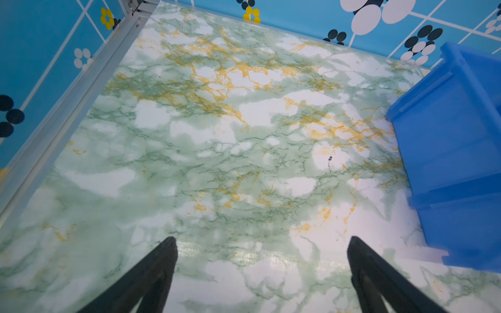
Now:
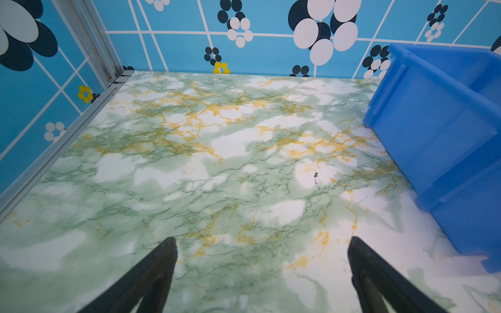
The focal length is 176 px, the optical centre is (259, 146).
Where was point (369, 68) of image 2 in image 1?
[410, 49]
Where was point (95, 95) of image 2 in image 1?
[116, 21]
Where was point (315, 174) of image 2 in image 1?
[330, 158]
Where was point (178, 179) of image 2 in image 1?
[209, 139]
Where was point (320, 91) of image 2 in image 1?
[352, 68]
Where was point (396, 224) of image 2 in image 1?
[386, 213]
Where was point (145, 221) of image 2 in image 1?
[182, 171]
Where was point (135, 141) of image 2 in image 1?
[168, 91]
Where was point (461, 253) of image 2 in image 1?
[428, 245]
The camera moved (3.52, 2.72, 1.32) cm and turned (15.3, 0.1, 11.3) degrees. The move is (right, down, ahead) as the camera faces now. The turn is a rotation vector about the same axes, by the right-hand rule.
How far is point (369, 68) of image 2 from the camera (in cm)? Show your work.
Same point in image 1: (410, 49)
Lens distortion: small, but non-square pixels can throw off triangulation
Depth by eye ~ 45.8 cm
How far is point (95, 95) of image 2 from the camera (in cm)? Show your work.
Same point in image 1: (116, 21)
Lens distortion: small, but non-square pixels can throw off triangulation
Depth by eye ~ 36.5 cm
